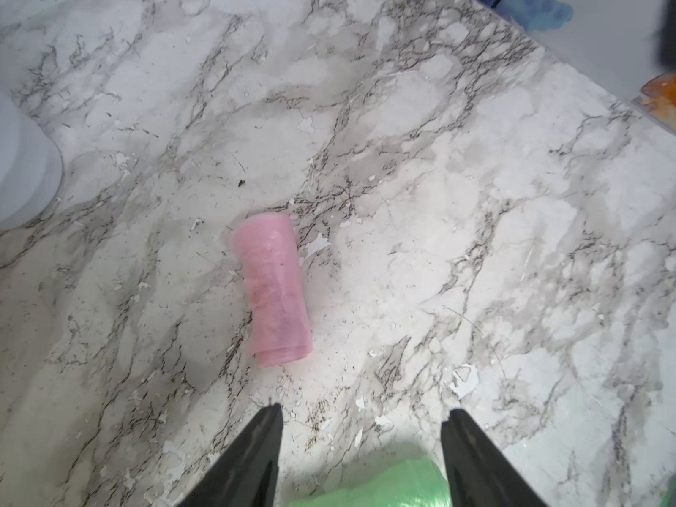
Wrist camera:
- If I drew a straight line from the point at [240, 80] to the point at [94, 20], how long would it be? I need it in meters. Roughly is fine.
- ~0.16 m
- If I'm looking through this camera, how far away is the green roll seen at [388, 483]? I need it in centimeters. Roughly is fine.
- 19 cm from the camera.
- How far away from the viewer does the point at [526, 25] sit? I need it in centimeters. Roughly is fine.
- I'd estimate 30 cm.
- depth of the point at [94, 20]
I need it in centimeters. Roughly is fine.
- The depth is 30 cm.
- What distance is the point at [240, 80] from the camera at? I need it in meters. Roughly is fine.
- 0.28 m from the camera.
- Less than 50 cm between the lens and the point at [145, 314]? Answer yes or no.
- yes
